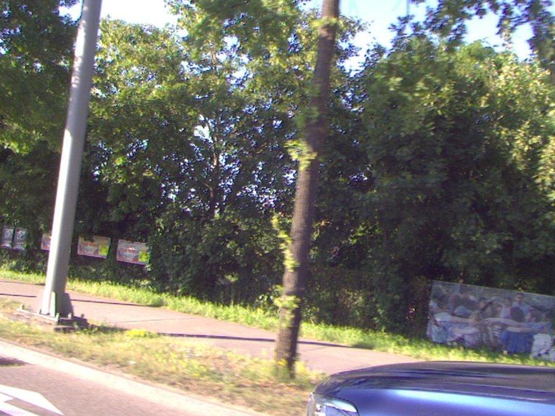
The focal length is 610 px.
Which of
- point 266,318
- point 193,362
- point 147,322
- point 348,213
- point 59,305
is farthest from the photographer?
point 348,213

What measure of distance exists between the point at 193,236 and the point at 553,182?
1032 cm

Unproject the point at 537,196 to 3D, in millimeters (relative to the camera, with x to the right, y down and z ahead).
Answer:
(6702, -252, 15998)

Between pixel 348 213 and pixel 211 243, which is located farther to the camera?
pixel 348 213

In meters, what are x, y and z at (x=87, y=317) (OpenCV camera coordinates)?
(-3.84, 2.12, 12.18)

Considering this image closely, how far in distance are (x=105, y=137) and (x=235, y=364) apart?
10346 millimetres

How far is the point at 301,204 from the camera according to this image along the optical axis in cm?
746

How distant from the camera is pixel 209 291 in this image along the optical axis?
20.1m

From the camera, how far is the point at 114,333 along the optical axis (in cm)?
1034

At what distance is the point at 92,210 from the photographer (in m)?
21.2

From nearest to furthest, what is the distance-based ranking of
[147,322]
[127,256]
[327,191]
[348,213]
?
[147,322] < [327,191] < [348,213] < [127,256]

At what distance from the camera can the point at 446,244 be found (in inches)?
667

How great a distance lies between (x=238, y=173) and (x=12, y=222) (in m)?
8.14

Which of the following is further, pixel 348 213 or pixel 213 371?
pixel 348 213

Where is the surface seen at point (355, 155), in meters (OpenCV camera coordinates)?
(2.10, -1.35, 16.84)

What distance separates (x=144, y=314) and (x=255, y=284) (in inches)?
246

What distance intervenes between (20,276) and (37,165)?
3671mm

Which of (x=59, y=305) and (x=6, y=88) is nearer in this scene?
(x=59, y=305)

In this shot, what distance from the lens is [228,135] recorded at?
61.6 feet

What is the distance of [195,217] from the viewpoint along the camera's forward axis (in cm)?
2041

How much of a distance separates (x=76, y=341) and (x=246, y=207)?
8954mm

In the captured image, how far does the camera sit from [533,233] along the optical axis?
16.4 meters

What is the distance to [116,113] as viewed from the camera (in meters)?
17.2
